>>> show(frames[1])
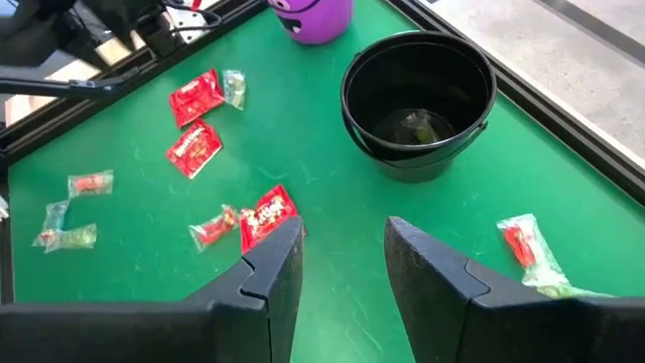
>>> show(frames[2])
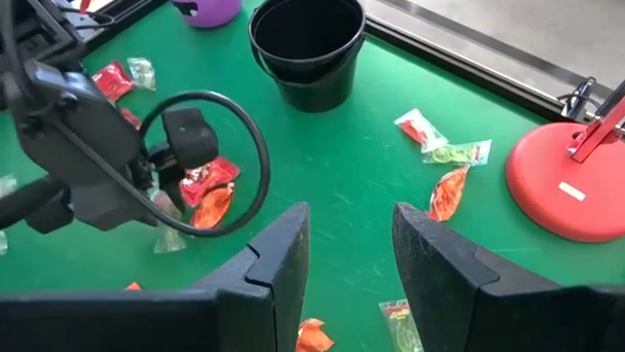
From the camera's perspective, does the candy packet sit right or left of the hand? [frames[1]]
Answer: left
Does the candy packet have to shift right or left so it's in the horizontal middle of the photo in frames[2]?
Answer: left
